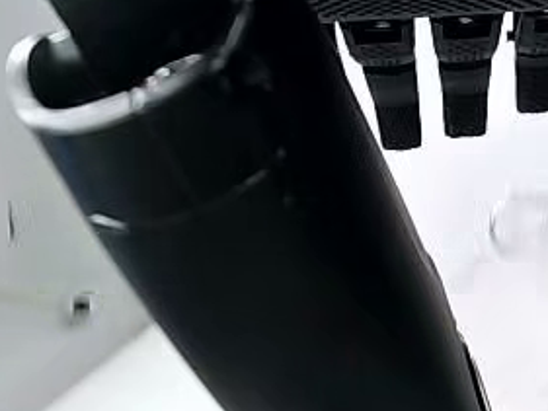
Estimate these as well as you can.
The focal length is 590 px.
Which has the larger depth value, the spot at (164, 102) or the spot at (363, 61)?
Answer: The more distant is the spot at (363, 61).
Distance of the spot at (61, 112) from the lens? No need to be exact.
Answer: Maybe 60 mm.
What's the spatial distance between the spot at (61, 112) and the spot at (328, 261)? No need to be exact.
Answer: I get 28 mm.
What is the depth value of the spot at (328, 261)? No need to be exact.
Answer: Roughly 62 mm.
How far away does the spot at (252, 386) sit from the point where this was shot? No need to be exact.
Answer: 71 mm, roughly.
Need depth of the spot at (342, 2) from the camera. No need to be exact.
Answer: Approximately 83 mm.
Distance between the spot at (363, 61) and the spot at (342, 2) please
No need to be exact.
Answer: Roughly 55 mm.
